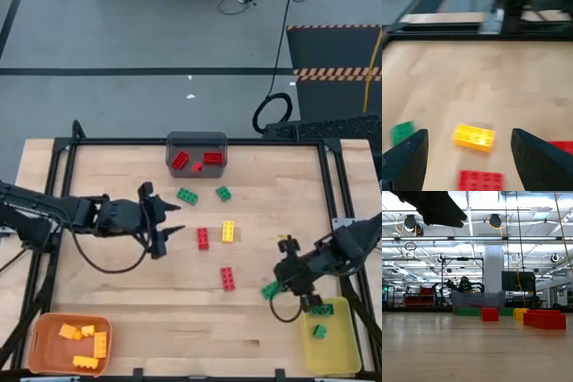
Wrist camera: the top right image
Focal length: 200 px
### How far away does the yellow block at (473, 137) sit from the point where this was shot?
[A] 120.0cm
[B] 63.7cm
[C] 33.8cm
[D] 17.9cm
C

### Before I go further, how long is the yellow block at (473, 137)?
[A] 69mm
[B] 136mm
A

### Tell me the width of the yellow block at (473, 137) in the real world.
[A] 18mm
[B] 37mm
B

